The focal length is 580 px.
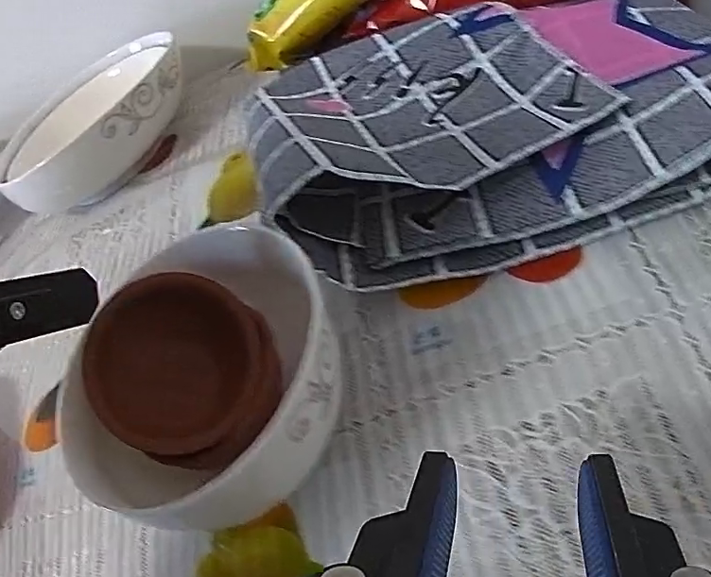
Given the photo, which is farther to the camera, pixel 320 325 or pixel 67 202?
pixel 67 202

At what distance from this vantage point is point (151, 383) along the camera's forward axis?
215 mm

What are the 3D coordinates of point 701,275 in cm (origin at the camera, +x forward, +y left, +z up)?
(20.7, -13.9, 0.7)

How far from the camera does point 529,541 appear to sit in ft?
0.56

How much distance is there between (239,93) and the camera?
47.7 cm

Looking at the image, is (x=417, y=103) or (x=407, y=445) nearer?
(x=407, y=445)

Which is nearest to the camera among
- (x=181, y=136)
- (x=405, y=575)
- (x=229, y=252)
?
(x=405, y=575)

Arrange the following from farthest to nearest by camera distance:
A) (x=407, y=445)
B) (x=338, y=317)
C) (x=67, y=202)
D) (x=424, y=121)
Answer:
(x=67, y=202) → (x=424, y=121) → (x=338, y=317) → (x=407, y=445)

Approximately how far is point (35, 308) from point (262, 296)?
0.322 feet

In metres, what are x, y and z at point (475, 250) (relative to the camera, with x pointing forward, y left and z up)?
(0.247, -0.051, 0.016)

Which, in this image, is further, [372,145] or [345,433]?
[372,145]

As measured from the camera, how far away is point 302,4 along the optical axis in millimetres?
397

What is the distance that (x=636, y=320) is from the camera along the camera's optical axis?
0.21m

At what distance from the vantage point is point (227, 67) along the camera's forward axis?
0.53 m

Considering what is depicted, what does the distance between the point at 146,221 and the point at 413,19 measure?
0.773 feet

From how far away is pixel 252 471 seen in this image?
169 millimetres

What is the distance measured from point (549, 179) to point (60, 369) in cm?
30.3

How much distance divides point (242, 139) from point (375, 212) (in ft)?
0.64

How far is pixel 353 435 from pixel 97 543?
14.1cm

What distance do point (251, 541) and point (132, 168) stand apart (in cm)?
32.5

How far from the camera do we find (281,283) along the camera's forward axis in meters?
0.23

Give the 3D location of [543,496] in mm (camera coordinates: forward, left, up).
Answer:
(179, -61, -70)

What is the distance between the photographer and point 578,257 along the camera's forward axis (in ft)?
0.77
